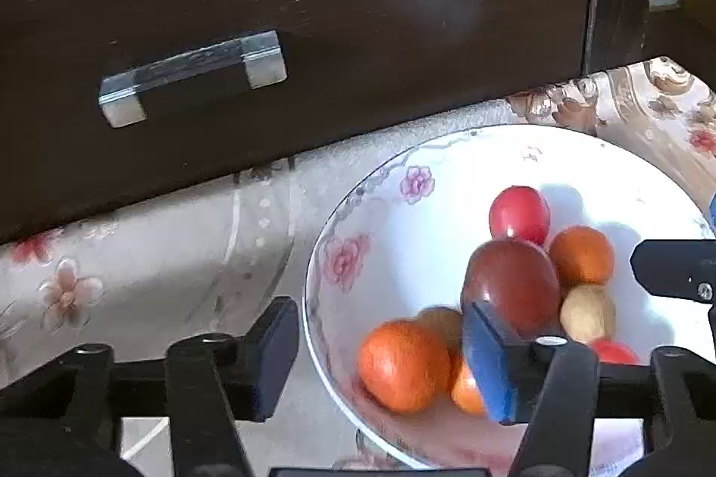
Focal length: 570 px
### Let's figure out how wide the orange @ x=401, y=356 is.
3.4 centimetres

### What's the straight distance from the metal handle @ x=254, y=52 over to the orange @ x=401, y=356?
15.3 centimetres

